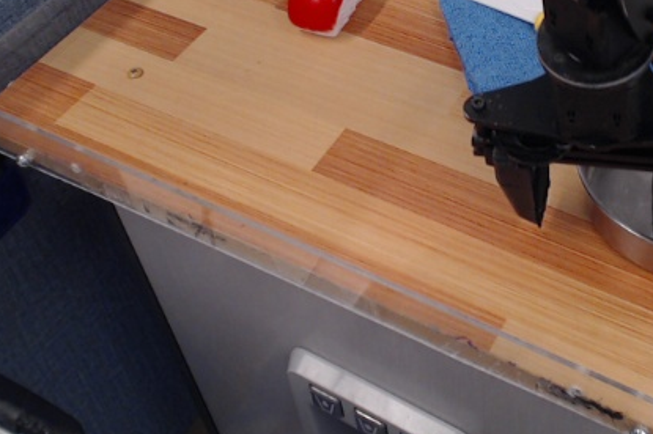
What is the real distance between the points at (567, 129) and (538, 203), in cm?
6.4
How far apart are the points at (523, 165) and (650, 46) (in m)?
0.09
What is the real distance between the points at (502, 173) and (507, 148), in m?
0.01
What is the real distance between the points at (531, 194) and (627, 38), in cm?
10.1
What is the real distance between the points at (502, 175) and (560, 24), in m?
0.09
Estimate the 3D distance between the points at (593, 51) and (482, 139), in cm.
8.8
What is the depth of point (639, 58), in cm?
31.3
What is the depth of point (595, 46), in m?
0.30
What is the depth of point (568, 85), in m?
0.31
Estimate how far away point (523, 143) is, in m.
0.37
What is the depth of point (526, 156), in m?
0.37
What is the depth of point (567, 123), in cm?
34.4
